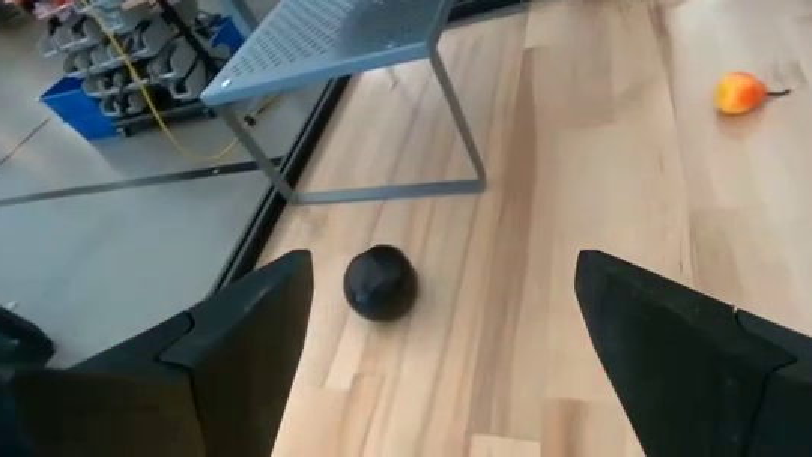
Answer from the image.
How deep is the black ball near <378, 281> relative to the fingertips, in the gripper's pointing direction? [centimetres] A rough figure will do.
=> That'd be 21 cm.
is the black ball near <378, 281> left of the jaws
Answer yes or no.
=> Yes
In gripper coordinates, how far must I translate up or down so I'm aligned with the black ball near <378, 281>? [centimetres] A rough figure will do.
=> You'd move 13 cm down.
